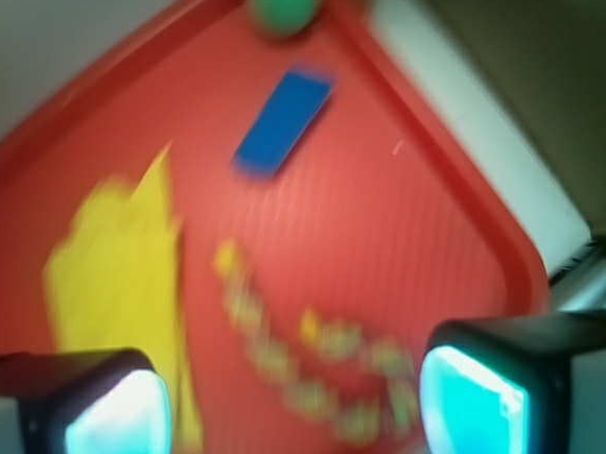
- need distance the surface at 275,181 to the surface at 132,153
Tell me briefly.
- approx 0.091 metres
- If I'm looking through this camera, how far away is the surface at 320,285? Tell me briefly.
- Approximately 0.203 metres.
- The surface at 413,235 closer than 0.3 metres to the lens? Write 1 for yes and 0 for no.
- 1
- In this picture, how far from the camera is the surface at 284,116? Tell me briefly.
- 0.208 metres or so.
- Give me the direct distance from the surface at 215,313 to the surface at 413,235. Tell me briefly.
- Just about 0.126 metres.
